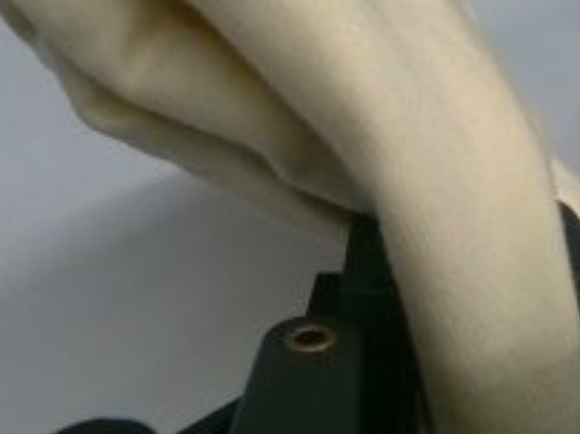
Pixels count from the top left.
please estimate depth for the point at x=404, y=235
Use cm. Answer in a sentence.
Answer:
In camera coordinates, the point at x=404, y=235 has a depth of 7.1cm.
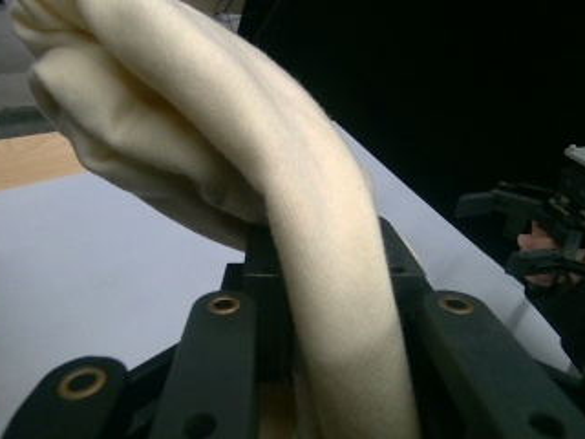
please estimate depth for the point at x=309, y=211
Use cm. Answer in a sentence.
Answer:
In camera coordinates, the point at x=309, y=211 has a depth of 7.2cm.
